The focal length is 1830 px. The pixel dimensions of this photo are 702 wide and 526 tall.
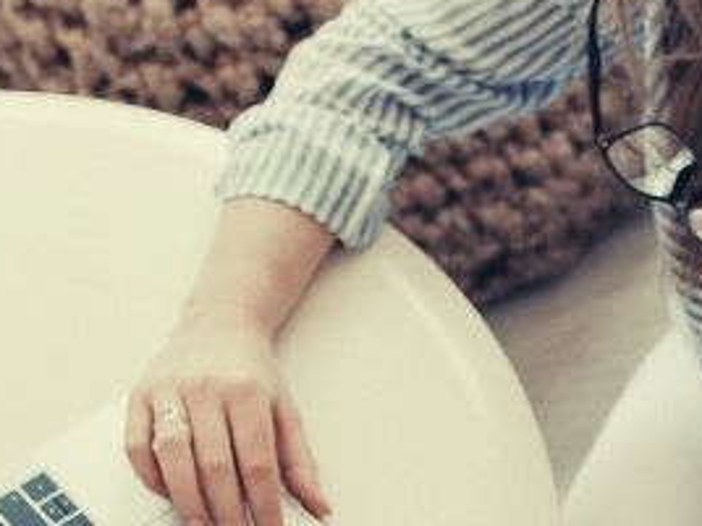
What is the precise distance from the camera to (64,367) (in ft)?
2.96

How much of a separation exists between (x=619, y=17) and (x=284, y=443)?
277 millimetres

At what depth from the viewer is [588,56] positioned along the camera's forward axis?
943 mm

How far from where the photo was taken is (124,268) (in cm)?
94

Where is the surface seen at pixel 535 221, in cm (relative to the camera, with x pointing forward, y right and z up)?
(149, 15, 3)

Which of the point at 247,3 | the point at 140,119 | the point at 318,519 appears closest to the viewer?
the point at 318,519

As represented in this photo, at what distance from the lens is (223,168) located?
0.97m

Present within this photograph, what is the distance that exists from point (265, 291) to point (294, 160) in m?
0.08

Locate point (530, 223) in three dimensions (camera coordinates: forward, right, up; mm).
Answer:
(1486, 146, 32)

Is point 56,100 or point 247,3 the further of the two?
point 247,3

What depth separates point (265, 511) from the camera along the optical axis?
813mm

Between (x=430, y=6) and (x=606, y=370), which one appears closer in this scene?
(x=430, y=6)

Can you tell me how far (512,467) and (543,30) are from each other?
249 mm

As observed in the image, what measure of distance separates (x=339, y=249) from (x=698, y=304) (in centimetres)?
21

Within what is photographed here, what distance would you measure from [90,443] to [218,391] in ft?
0.21

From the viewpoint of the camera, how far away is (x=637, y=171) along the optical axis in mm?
1067

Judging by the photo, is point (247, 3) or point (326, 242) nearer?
point (326, 242)

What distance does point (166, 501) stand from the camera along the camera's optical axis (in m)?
0.83

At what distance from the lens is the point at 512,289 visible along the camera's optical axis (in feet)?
5.12

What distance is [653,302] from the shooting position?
1551 millimetres

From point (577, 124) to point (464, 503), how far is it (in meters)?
0.67

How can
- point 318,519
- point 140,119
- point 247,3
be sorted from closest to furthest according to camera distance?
point 318,519
point 140,119
point 247,3

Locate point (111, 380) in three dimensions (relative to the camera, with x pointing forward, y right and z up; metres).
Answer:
(0.90, -0.11, -0.06)
